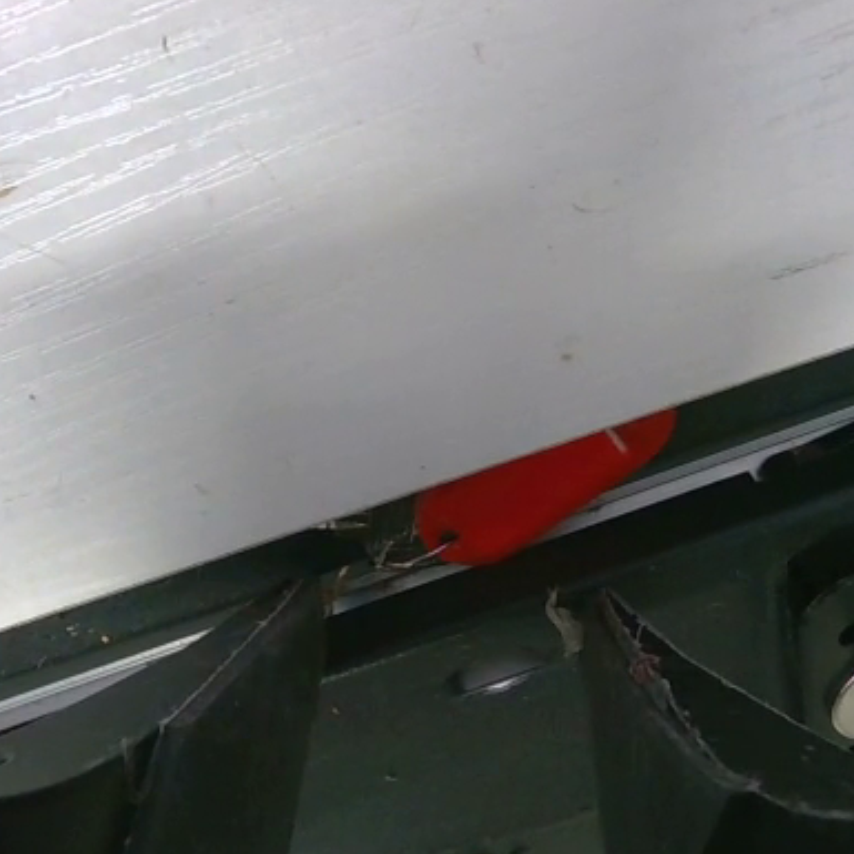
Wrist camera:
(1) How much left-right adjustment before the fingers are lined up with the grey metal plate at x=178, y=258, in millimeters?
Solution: Estimate: 29 millimeters left.
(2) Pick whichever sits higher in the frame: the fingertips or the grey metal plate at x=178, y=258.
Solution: In the frame, the grey metal plate at x=178, y=258 appears higher than the fingertips.
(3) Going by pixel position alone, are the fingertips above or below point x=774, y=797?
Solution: In the photo, the fingertips are above point x=774, y=797.
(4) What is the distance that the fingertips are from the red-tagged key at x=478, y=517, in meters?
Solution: Close to 0.018 meters.
